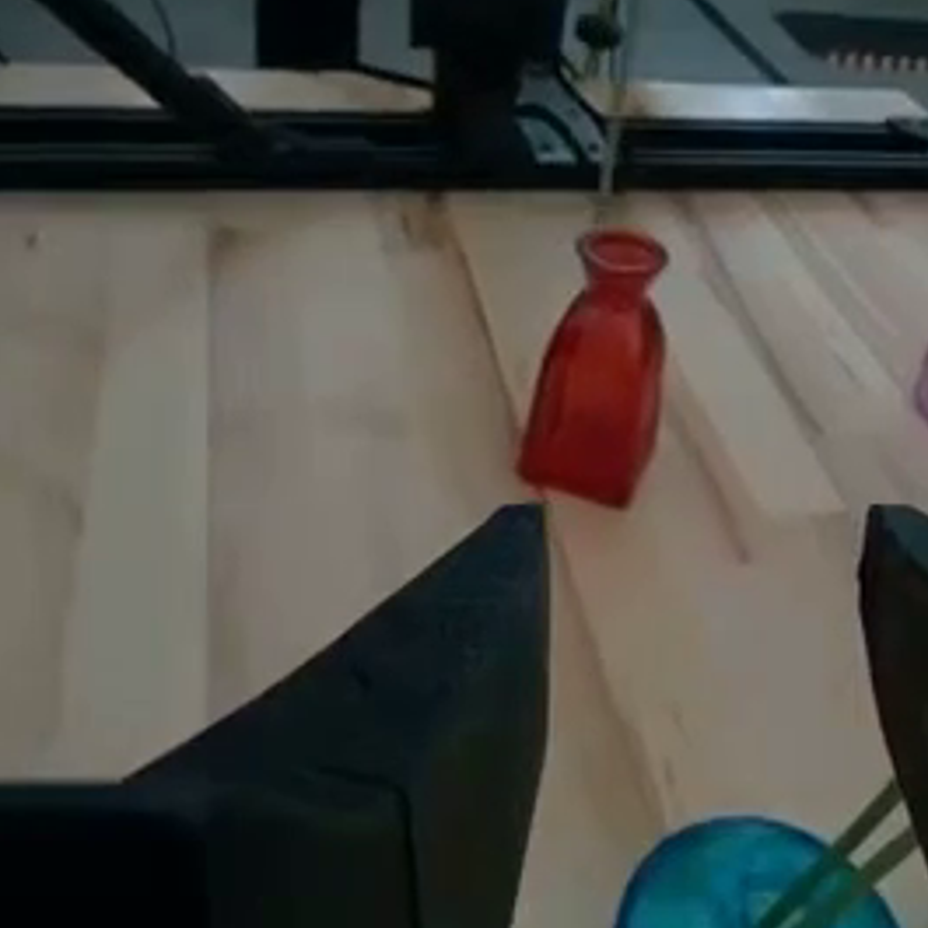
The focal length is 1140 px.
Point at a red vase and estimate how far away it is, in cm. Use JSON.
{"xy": [593, 414], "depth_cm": 47.2}
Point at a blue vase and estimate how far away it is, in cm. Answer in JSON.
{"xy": [719, 870], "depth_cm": 25.9}
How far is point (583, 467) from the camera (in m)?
0.482
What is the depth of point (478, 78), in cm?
68.8
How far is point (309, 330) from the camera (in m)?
0.560
